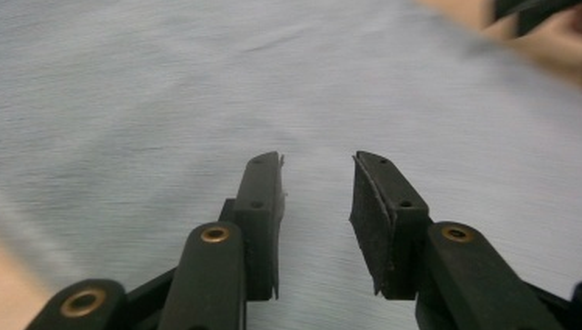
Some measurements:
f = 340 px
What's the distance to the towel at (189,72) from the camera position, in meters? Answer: 0.197 meters
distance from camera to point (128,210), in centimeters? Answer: 14.5 centimeters
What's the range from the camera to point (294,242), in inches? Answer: 6.3 inches
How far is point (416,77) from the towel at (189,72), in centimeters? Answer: 16.9 centimeters
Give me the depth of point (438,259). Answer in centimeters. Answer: 6.6 centimeters
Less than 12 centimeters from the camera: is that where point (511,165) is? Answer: no
